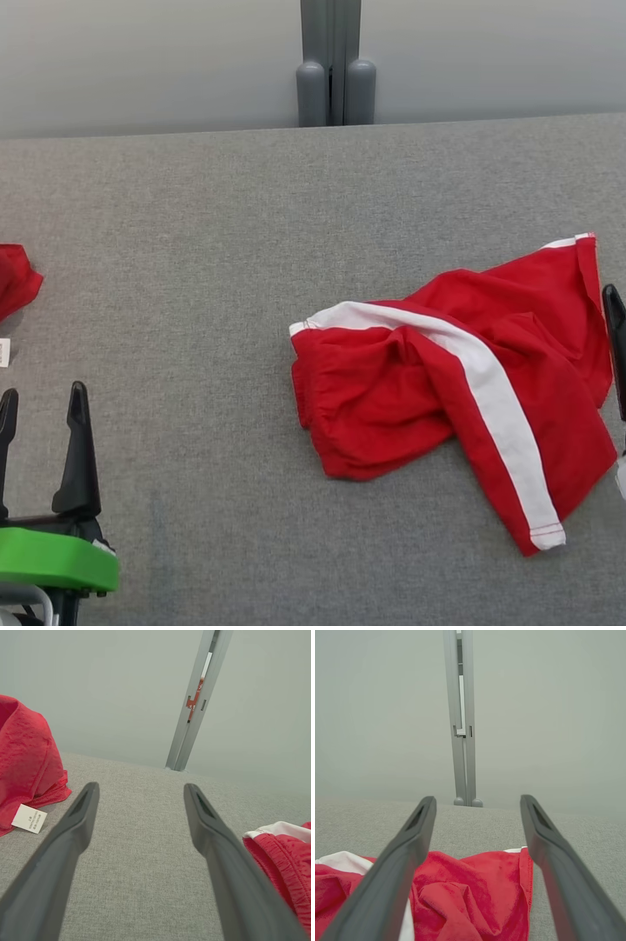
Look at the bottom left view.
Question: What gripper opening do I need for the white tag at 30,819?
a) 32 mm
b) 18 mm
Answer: a

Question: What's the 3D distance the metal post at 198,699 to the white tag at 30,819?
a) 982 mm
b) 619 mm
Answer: b

